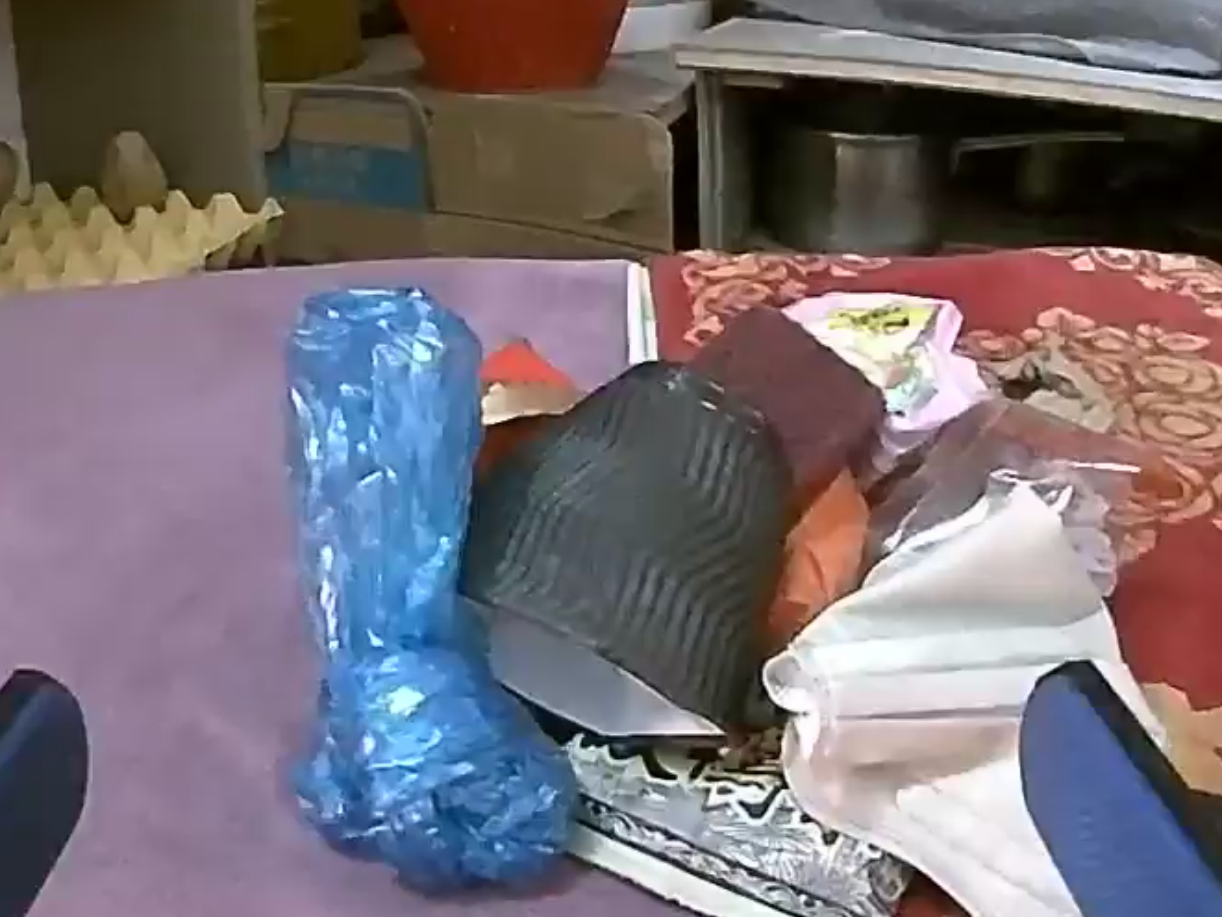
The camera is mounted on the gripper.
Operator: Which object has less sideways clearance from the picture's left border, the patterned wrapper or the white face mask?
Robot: The patterned wrapper
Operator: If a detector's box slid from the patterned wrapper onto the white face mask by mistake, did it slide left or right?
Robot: Right
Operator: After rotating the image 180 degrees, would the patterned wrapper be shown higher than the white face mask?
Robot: Yes
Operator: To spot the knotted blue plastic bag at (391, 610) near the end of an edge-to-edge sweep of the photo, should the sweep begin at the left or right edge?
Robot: Right
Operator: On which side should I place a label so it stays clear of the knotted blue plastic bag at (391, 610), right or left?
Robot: Right
